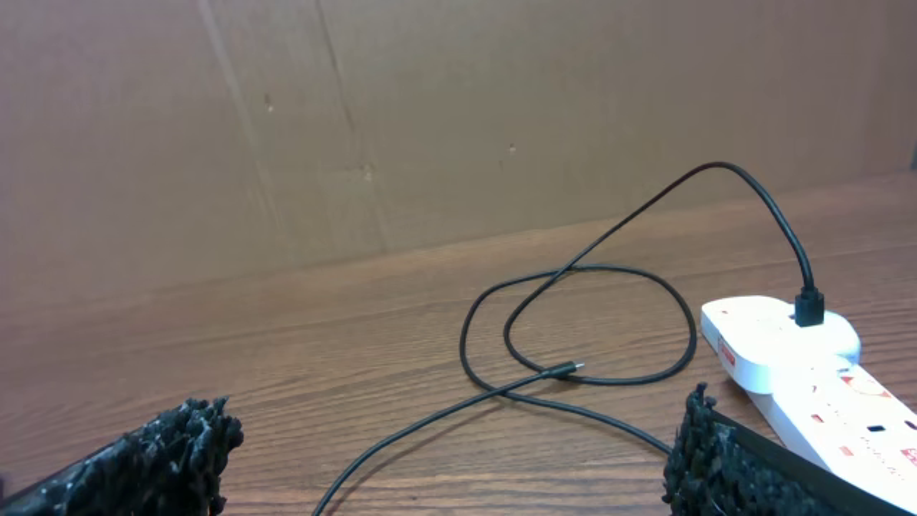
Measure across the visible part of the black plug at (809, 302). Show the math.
Real span ~ 2.3 cm
Endpoints: (809, 288), (809, 326)
Apparent span = 326 - 288 = 38 px
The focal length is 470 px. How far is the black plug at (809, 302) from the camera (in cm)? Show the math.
Distance = focal length * real span / apparent span = 470 * 2.3 / 38 = 28.4 cm
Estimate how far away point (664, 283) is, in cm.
44.9
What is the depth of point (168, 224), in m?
0.67
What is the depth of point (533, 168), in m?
0.60
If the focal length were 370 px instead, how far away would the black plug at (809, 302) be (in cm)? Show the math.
Distance = focal length * real span / apparent span = 370 * 2.3 / 38 = 22.4 cm
